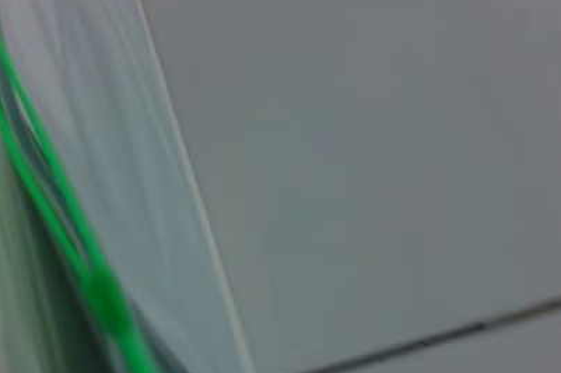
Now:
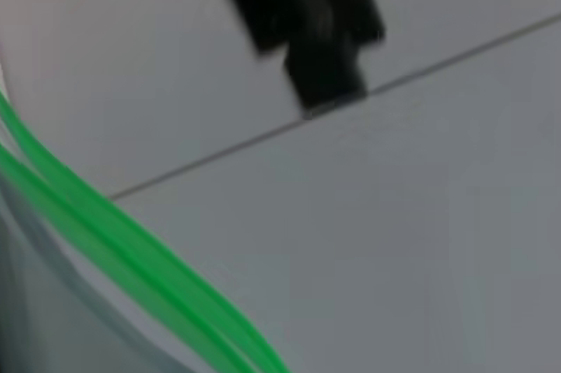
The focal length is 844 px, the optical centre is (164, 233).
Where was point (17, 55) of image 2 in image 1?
out of view
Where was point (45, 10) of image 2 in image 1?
out of view
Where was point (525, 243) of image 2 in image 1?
out of view
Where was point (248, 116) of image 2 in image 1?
out of view
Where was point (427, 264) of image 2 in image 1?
out of view
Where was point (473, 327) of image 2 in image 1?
out of view
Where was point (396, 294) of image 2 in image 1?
out of view
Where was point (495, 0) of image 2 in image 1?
out of view
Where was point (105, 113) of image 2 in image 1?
out of view
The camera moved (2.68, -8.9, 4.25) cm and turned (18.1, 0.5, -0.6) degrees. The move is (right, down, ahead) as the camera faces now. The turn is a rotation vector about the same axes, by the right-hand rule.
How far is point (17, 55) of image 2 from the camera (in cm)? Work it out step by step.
Match in image 1: out of view, so can't triangulate
Depth by eye ≈ 59.4 cm
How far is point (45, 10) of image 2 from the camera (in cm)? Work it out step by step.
Match in image 1: out of view, so can't triangulate
Depth by eye ≈ 61.0 cm
